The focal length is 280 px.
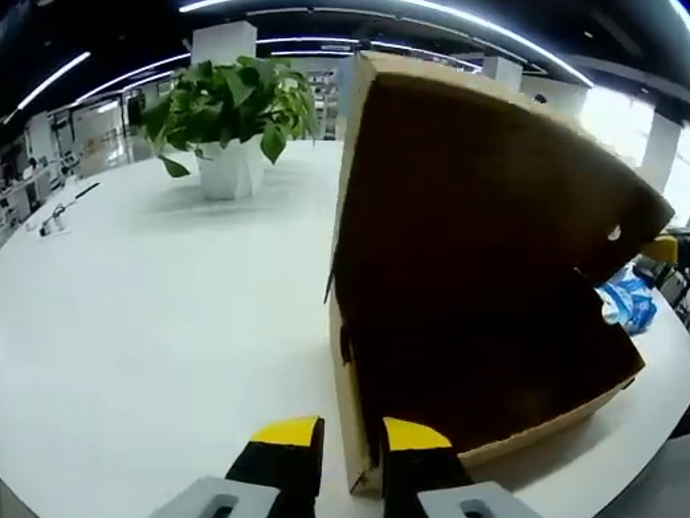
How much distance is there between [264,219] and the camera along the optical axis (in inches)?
18.38

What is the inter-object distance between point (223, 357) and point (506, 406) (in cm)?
27.0

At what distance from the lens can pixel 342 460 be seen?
172mm

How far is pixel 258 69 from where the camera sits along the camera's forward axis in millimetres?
368

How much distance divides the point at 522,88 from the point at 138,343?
658.7 cm

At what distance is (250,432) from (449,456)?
0.179 meters

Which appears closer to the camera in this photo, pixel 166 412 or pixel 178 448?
pixel 178 448

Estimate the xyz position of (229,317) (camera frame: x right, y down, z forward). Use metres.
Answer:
(-0.127, 0.062, 0.283)

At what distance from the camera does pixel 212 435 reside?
176 millimetres

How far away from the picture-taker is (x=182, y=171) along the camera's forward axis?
0.520 m

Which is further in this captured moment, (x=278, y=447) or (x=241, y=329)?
(x=241, y=329)

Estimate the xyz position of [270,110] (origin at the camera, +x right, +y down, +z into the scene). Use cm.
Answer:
(-13.9, -28.2, 46.0)

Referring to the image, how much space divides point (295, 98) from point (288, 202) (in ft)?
0.722

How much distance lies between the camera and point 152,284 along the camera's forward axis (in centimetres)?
31.7

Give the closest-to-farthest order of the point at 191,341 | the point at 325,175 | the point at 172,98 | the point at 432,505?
the point at 432,505 < the point at 191,341 < the point at 172,98 < the point at 325,175

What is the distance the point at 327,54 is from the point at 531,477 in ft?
21.924

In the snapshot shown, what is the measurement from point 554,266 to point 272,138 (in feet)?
1.441

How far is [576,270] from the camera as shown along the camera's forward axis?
9.48 inches

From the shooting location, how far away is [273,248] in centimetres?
39.5

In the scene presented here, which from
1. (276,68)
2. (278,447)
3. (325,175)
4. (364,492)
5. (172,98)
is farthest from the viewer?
(325,175)

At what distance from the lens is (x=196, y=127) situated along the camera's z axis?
385mm

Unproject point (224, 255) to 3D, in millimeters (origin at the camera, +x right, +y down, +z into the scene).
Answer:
(-174, -9, 377)

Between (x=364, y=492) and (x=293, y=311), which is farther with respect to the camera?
(x=293, y=311)
